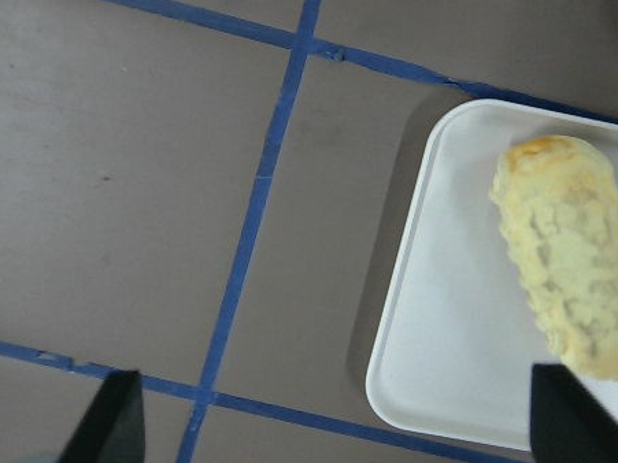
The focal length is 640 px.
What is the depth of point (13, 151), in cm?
38.4
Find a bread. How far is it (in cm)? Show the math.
Pixel: (573, 247)
Opposite edges: (537, 138), (614, 378)
Span in pixels = sqrt((614 - 537)^2 + (378 - 138)^2) = 252 px
Actual span ≈ 14.7 cm
Distance = focal length * actual span / span in pixels = 640 * 14.7 / 252 = 37.3 cm
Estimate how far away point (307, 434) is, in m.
0.427
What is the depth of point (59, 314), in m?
0.406
